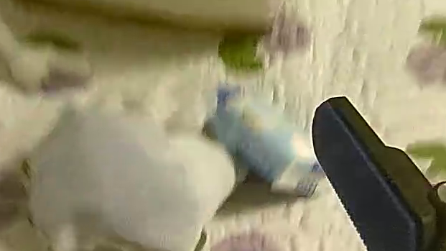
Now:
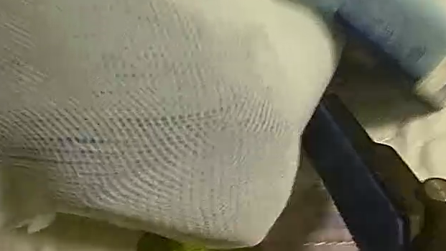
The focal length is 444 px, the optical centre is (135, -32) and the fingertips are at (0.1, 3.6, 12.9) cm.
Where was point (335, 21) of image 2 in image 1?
[236, 155]
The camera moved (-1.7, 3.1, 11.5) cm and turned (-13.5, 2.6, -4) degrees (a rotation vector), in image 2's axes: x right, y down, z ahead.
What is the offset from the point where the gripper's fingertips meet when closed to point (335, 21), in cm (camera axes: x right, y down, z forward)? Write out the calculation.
Same point in image 1: (236, 155)
Lens distortion: significant, but it mostly cancels in the depth
With the camera's turn undone = (236, 155) rotated by (13.5, -2.6, 4) degrees = (200, 45)
Parallax in x = 200 - 335 = -135 px
Pixels from centre = 200 - 135 = 65 px
Depth = (focal length * move right - pixels from centre * move ahead) / parallax = (444 * (-1.7) - 65 * 11.5) / (-135) = (-754.8 - 747.5) / (-135) = -1502.3 / (-135) = 11.1 cm
Right of the camera ≈ 5.4 cm
Down from the camera ≈ 1.4 cm
Offset = (right, down, depth) - fingertips = (5.4, 1.4, 11.1) - (0.1, 3.6, 12.9) = (5.3, -2.2, -1.8) cm
Between the fingers? no
